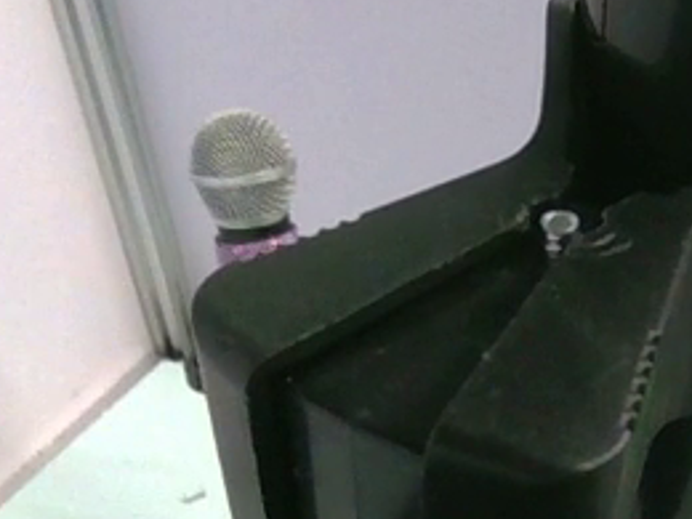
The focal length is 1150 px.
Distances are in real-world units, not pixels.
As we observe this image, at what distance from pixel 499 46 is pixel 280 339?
70.8 cm

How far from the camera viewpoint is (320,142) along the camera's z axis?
0.875 meters

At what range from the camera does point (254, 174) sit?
0.561 m

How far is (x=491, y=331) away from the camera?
0.309 ft

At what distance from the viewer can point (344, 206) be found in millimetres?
891

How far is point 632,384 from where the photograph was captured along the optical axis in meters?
0.084

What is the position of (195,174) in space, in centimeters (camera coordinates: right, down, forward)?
(-6.7, -3.8, 56.6)

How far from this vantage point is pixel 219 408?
0.309ft

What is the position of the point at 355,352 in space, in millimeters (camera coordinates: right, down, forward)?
(1, 8, 92)

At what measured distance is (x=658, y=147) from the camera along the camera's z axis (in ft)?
0.365

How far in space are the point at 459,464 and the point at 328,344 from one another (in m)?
0.018

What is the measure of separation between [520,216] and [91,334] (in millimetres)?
878

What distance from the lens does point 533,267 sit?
0.331 feet

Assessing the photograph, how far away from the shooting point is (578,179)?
0.111 metres

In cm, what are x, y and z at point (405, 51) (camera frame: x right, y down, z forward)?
(4.5, -14.0, 80.9)
